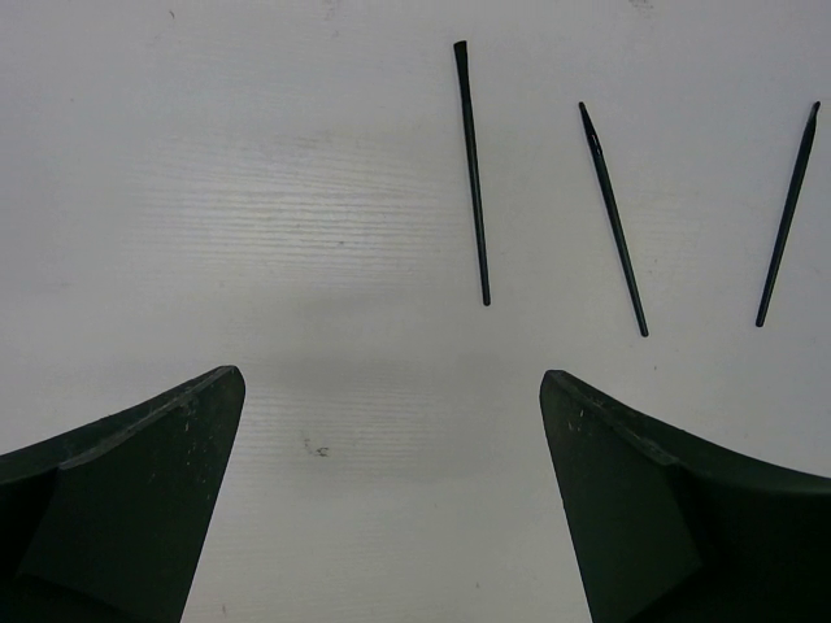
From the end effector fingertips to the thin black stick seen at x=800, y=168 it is 0.36 metres.
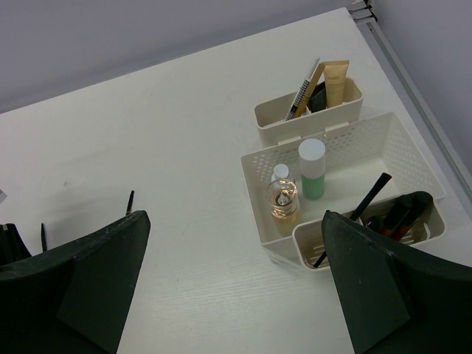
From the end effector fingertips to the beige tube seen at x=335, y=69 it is 0.25 metres.
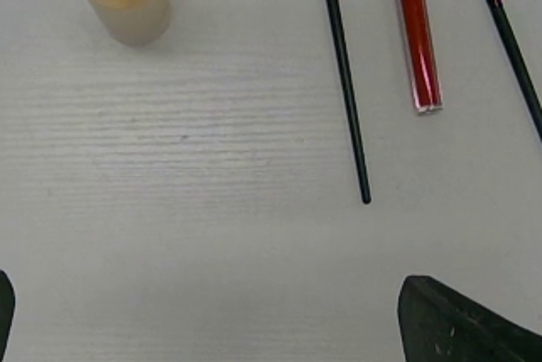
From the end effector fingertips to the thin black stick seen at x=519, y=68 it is 0.26 metres.
